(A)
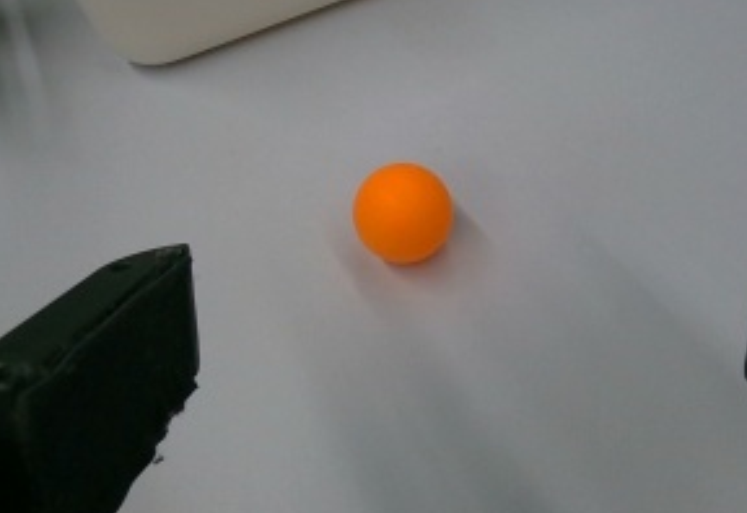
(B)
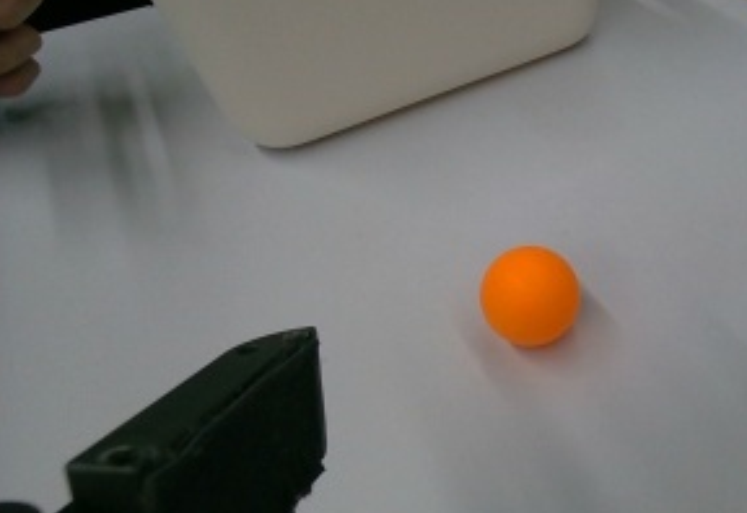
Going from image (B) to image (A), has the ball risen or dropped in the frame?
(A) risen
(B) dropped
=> A
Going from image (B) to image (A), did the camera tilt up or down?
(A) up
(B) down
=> B
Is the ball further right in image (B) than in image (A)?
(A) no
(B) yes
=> B
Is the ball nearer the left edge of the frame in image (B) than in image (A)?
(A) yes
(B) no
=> B
